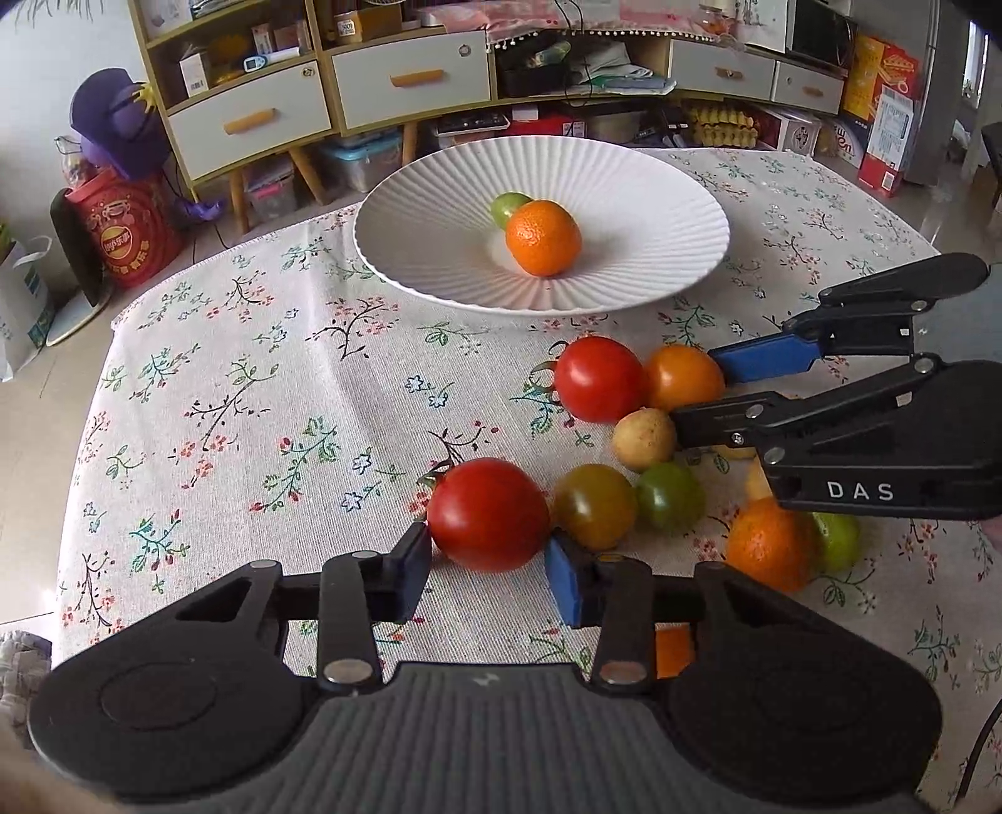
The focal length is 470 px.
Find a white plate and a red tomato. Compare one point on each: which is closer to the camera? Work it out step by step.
White plate: pixel (655, 233), depth ≈ 23.7 cm
Red tomato: pixel (488, 515), depth ≈ 13.8 cm
Depths: 13.8 < 23.7
Closer: red tomato
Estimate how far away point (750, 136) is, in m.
1.172
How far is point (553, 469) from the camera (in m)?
0.180
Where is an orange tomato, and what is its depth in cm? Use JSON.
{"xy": [683, 377], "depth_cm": 17.2}
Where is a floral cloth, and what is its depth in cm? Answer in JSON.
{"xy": [276, 405], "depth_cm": 21.1}
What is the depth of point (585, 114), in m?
1.026
